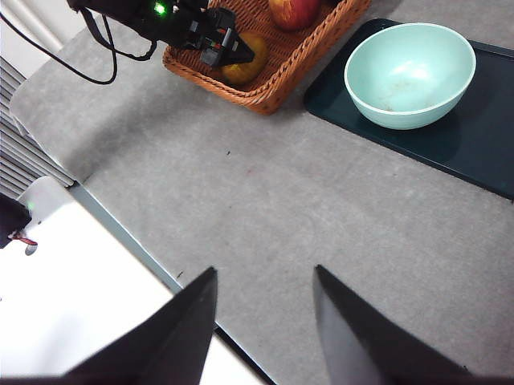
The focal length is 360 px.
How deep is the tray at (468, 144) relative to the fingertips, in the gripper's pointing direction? 24.5 cm
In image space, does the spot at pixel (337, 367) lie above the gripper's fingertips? No
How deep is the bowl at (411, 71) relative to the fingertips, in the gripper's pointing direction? 32.4 cm
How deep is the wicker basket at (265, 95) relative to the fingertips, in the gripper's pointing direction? 30.0 cm
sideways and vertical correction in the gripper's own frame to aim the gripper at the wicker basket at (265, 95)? 0.2 cm right, then 2.7 cm up
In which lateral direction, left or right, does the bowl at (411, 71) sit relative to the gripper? Right
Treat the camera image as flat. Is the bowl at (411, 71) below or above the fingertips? Above
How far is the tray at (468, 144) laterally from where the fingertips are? 20.1 cm right
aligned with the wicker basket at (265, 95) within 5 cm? Yes
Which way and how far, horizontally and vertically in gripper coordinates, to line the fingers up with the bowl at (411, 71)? 16.5 cm right, then 5.0 cm up
